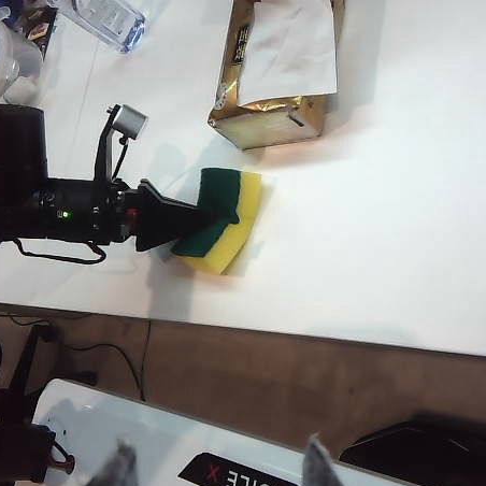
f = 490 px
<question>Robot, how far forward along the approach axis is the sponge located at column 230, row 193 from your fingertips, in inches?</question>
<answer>Around 14.2 inches to go.</answer>
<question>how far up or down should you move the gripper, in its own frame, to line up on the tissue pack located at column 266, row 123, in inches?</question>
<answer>The gripper should go 1.7 inches down.</answer>
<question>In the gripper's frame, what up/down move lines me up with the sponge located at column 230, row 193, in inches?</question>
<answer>It's 4.2 inches down.</answer>
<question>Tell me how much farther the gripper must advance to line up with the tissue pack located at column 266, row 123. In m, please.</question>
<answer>Approximately 0.366 metres.</answer>
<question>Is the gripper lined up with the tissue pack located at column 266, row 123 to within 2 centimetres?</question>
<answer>nope</answer>
